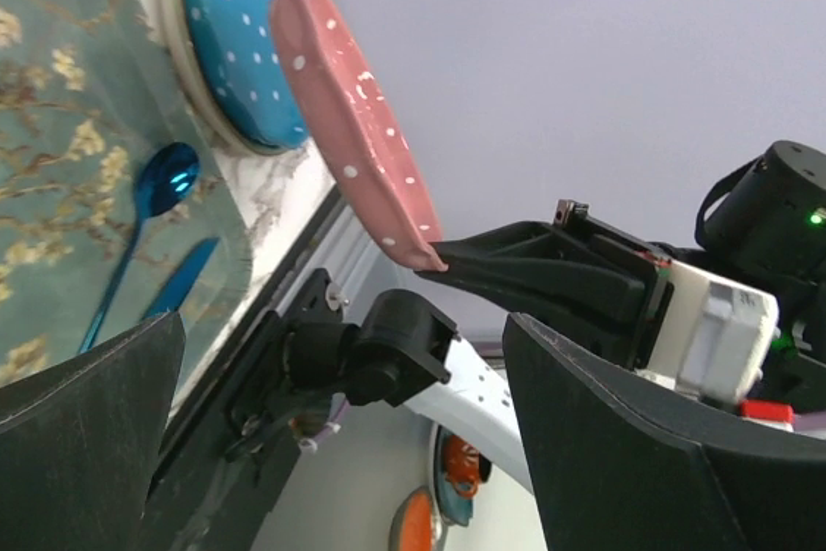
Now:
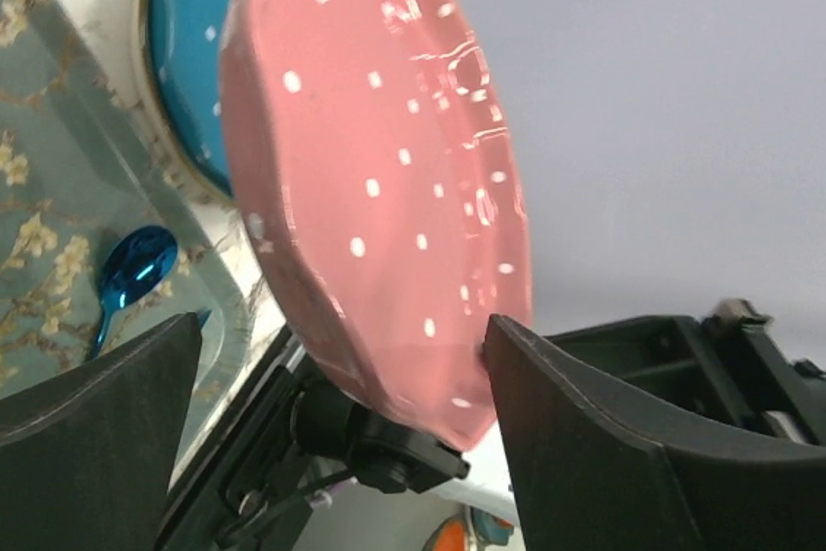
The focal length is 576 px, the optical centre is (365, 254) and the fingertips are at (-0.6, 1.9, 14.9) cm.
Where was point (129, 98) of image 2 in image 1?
[159, 39]
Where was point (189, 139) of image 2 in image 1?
[213, 73]
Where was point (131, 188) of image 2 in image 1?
[159, 115]
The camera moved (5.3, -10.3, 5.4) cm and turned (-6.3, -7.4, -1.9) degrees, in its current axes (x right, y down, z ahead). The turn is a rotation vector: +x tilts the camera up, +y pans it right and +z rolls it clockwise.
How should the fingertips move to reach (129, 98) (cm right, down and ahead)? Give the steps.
In image 1: (159, 39)
Lens distortion: small
Corrected for the turn = (159, 39) rotated by (6.3, 7.4, 1.9) degrees = (240, -33)
Shift in y = -33 - 98 = -131 px
Pixels from centre = -33 - 254 = -287 px
Depth = (focal length * move down - pixels from centre * move ahead) / shift = (576 * (-10.3) - (-287) * 5.4) / (-131) = (-5932.8 - (-1549.8)) / (-131) = -4383 / (-131) = 33.5 cm
Right of the camera = (x - centre x) * depth / focal length = (129 - 365) * 33.5 / 576 = -13.7 cm
Down from the camera = (y - centre y) * depth / focal length = (98 - 254) * 33.5 / 576 = -9.1 cm
From the fingertips = (right, down, depth) - fingertips = (-13.7, -9.1, 33.5) - (-0.6, 1.9, 14.9) = (-13.1, -11.0, 18.6) cm
If I closed now, would that point be between the fingertips? no
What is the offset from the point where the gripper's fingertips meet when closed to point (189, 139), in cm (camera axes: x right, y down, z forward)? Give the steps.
In image 1: (213, 73)
Lens distortion: small
Corrected for the turn = (213, 73) rotated by (6.3, 7.4, 1.9) degrees = (293, 2)
Shift in y = 2 - 139 = -137 px
Pixels from centre = 2 - 254 = -252 px
Depth = (focal length * move down - pixels from centre * move ahead) / shift = (576 * (-10.3) - (-252) * 5.4) / (-137) = (-5932.8 - (-1360.8)) / (-137) = -4572 / (-137) = 33.4 cm
Right of the camera = (x - centre x) * depth / focal length = (189 - 365) * 33.4 / 576 = -10.2 cm
Down from the camera = (y - centre y) * depth / focal length = (139 - 254) * 33.4 / 576 = -6.7 cm
From the fingertips = (right, down, depth) - fingertips = (-10.2, -6.7, 33.4) - (-0.6, 1.9, 14.9) = (-9.6, -8.6, 18.5) cm
If I closed now, would that point be between the fingertips? no
